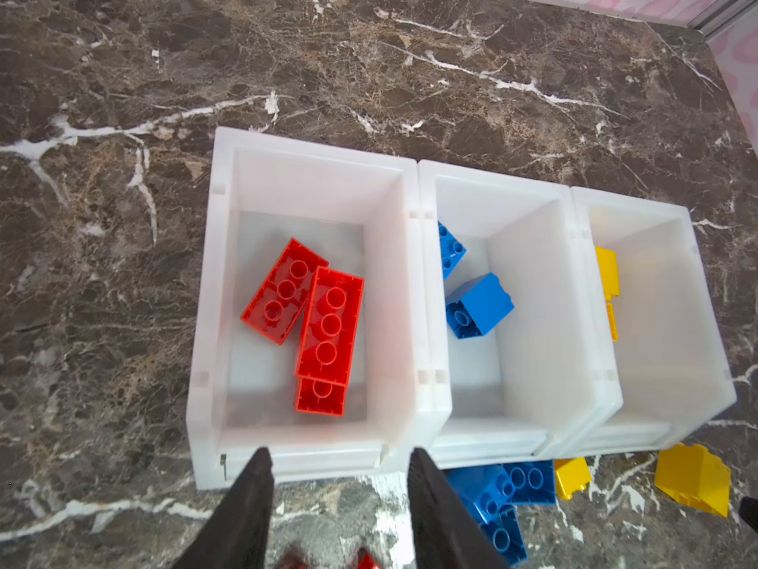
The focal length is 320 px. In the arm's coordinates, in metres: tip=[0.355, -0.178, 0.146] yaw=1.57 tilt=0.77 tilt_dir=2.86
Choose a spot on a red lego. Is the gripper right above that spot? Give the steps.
Red lego: pixel (273, 311)
Spot straight below the gripper: (286, 417)
Gap right in the image ≈ -0.013 m
Gap up in the image ≈ 0.066 m
Image right, in the arm's axes = (cos(yaw), sin(yaw)) = (cos(1.57), sin(1.57)) = (0.001, 1.000)
Image up, in the arm's axes = (-sin(yaw), cos(yaw)) = (-1.000, 0.001)
Move = gap right × image right + gap up × image up = -0.013 × (0.001, 1.000) + 0.066 × (-1.000, 0.001) = (-0.066, -0.013) m
Target = tip + move = (0.355, -0.178) + (-0.066, -0.013) = (0.289, -0.191) m
Length of the move = √((-0.066)² + (-0.013)²) = 0.067 m
Lined up (within 0.02 m)? 0.067 ≥ 0.02, so no
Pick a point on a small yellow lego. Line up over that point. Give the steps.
Small yellow lego: pixel (573, 472)
Spot straight below the gripper: (286, 417)
Gap right in the image ≈ 0.226 m
Gap up in the image ≈ -0.046 m
Image right, in the arm's axes = (cos(yaw), sin(yaw)) = (cos(1.57), sin(1.57)) = (0.001, 1.000)
Image up, in the arm's axes = (-sin(yaw), cos(yaw)) = (-1.000, 0.001)
Move = gap right × image right + gap up × image up = 0.226 × (0.001, 1.000) + (-0.046) × (-1.000, 0.001) = (0.046, 0.226) m
Target = tip + move = (0.355, -0.178) + (0.046, 0.226) = (0.401, 0.048) m
Length of the move = √(0.046² + 0.226²) = 0.231 m
Lined up to begin with (within 0.02 m)? 0.231 ≥ 0.02, so no
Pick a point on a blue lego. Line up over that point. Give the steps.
Blue lego: pixel (478, 305)
Spot straight below the gripper: (286, 417)
Gap right in the image ≈ 0.138 m
Gap up in the image ≈ 0.073 m
Image right, in the arm's axes = (cos(yaw), sin(yaw)) = (cos(1.57), sin(1.57)) = (0.001, 1.000)
Image up, in the arm's axes = (-sin(yaw), cos(yaw)) = (-1.000, 0.001)
Move = gap right × image right + gap up × image up = 0.138 × (0.001, 1.000) + 0.073 × (-1.000, 0.001) = (-0.073, 0.138) m
Target = tip + move = (0.355, -0.178) + (-0.073, 0.138) = (0.282, -0.040) m
Length of the move = √((-0.073)² + 0.138²) = 0.156 m
Lined up to begin with (within 0.02 m)? 0.156 ≥ 0.02, so no
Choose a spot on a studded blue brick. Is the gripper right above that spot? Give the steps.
Studded blue brick: pixel (532, 477)
Spot straight below the gripper: (286, 417)
Gap right in the image ≈ 0.185 m
Gap up in the image ≈ -0.045 m
Image right, in the arm's axes = (cos(yaw), sin(yaw)) = (cos(1.57), sin(1.57)) = (0.001, 1.000)
Image up, in the arm's axes = (-sin(yaw), cos(yaw)) = (-1.000, 0.001)
Move = gap right × image right + gap up × image up = 0.185 × (0.001, 1.000) + (-0.045) × (-1.000, 0.001) = (0.045, 0.185) m
Target = tip + move = (0.355, -0.178) + (0.045, 0.185) = (0.400, 0.007) m
Length of the move = √(0.045² + 0.185²) = 0.190 m
Lined up (within 0.02 m)? 0.190 ≥ 0.02, so no
